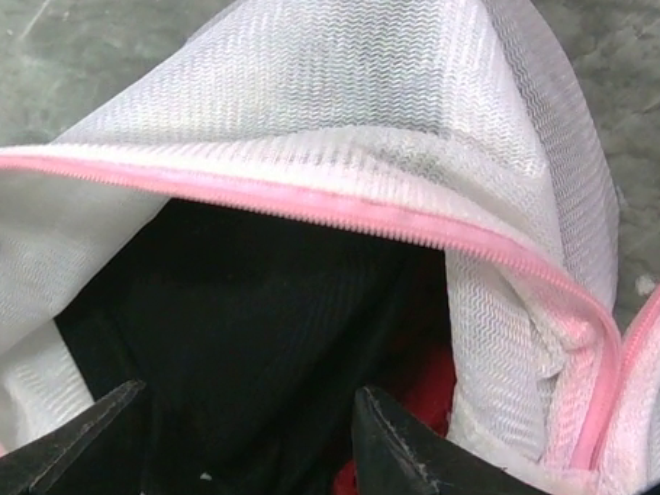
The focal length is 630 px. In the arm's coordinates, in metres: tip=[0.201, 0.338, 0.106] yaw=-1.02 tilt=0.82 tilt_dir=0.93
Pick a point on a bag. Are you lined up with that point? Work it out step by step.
Bag: pixel (369, 109)
Spot straight below the gripper: (251, 395)
Offset right in the picture: about 0.027 m
Offset up in the picture: about 0.063 m
Picture right, in the arm's axes = (cos(yaw), sin(yaw)) = (cos(-1.02), sin(-1.02)) = (0.523, -0.852)
Picture up, in the arm's axes = (-sin(yaw), cos(yaw)) = (0.852, 0.523)
Move = offset right * picture right + offset up * picture up = 0.027 * (0.523, -0.852) + 0.063 * (0.852, 0.523) = (0.068, 0.010) m
Goal = tip + move = (0.201, 0.338) + (0.068, 0.010) = (0.269, 0.348) m
Length of the move = sqrt(0.068^2 + 0.010^2) = 0.069 m
Lined up (within 0.02 m)? 0.069 >= 0.02, so no
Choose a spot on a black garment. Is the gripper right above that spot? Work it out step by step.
Black garment: pixel (240, 308)
Spot straight below the gripper: (251, 395)
Offset right in the picture: about -0.005 m
Offset up in the picture: about 0.020 m
Picture right, in the arm's axes = (cos(yaw), sin(yaw)) = (cos(-1.02), sin(-1.02)) = (0.523, -0.852)
Picture up, in the arm's axes = (-sin(yaw), cos(yaw)) = (0.852, 0.523)
Move = offset right * picture right + offset up * picture up = -0.005 * (0.523, -0.852) + 0.020 * (0.852, 0.523) = (0.014, 0.015) m
Goal = tip + move = (0.201, 0.338) + (0.014, 0.015) = (0.215, 0.353) m
Length of the move = sqrt(0.014^2 + 0.015^2) = 0.021 m
Lined up (within 0.02 m)? 0.021 >= 0.02, so no
